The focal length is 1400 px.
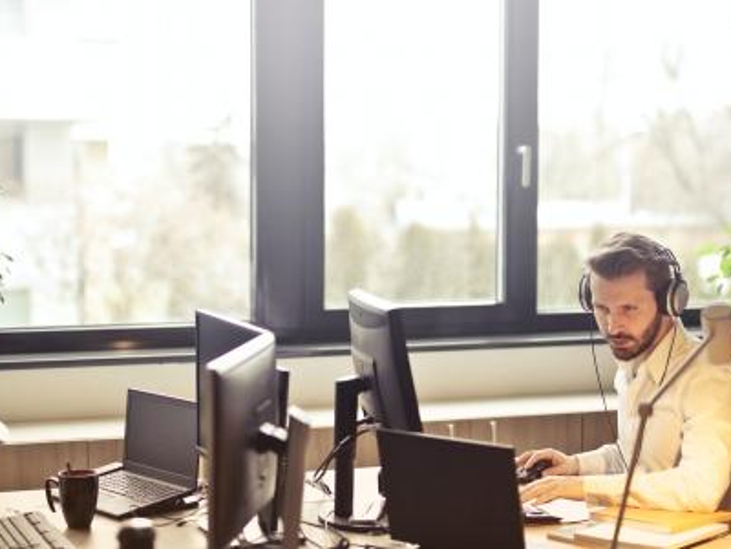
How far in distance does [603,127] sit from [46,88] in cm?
172

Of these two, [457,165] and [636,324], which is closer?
[636,324]

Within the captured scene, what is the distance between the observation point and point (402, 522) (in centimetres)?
239

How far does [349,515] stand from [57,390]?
4.24ft

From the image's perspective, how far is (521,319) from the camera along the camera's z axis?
440 centimetres

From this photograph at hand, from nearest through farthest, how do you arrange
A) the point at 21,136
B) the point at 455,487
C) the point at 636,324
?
1. the point at 455,487
2. the point at 636,324
3. the point at 21,136

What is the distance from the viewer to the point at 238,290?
414 centimetres

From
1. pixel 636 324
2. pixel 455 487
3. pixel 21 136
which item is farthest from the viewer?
pixel 21 136

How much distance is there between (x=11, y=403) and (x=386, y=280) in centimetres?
118

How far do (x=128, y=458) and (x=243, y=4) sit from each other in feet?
5.22

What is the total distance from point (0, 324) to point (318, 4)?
1.30 metres

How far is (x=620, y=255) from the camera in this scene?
9.54 ft

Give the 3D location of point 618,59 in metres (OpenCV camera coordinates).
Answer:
(0.79, -0.67, 4.43)

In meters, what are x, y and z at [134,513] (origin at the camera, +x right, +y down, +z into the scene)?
(-0.46, 0.47, 2.76)

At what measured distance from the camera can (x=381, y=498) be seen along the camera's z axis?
9.48ft

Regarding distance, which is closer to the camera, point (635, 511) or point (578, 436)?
point (635, 511)

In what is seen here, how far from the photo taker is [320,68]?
4.12 m

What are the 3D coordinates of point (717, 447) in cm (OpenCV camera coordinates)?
(68, 33, 274)

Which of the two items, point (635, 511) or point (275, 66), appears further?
point (275, 66)

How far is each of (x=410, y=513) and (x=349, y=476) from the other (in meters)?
0.39

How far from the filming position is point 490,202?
4362mm

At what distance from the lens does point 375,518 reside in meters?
2.74

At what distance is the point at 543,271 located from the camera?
14.5 feet
